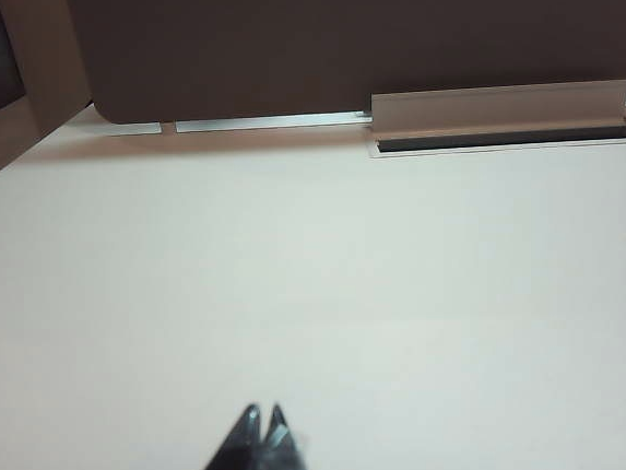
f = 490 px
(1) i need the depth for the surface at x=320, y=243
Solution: 46.8 cm.
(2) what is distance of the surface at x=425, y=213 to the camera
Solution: 51.1 cm.
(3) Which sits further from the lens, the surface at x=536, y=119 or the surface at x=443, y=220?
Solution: The surface at x=536, y=119.
